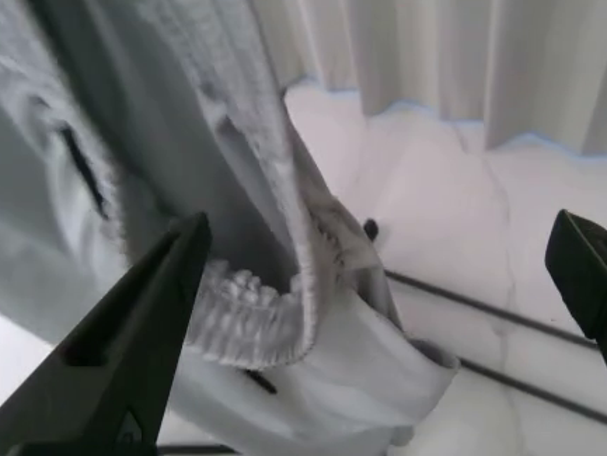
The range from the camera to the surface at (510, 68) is 109.9 centimeters.
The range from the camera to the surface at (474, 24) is 111.1 centimeters.
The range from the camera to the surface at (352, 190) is 131.7 centimeters.
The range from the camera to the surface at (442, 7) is 111.8 centimeters.
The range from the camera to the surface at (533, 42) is 104.3 centimeters.
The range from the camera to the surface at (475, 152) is 128.3 centimeters.
